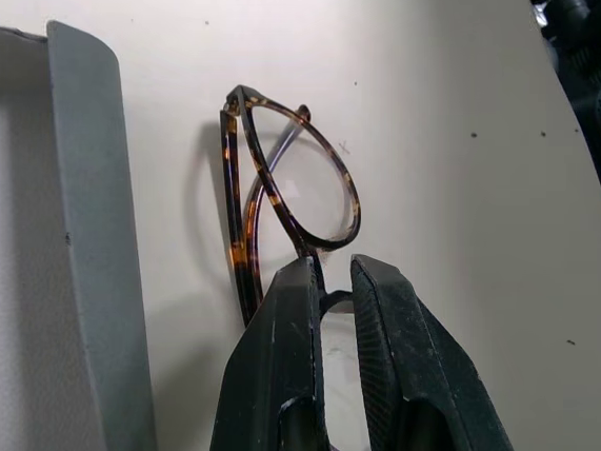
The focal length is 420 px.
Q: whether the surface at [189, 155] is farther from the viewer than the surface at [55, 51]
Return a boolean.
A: True
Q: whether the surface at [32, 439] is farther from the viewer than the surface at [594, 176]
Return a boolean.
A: False
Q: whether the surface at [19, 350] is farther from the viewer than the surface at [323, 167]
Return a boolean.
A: False
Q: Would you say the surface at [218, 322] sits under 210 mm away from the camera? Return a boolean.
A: True
